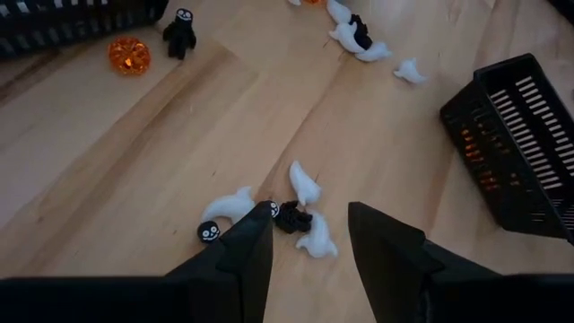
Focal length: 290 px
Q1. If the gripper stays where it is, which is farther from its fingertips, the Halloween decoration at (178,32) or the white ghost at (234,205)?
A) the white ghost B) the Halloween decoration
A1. B

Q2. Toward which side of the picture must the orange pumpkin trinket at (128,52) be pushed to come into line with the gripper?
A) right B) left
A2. A

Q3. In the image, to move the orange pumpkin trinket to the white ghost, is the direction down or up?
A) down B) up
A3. A

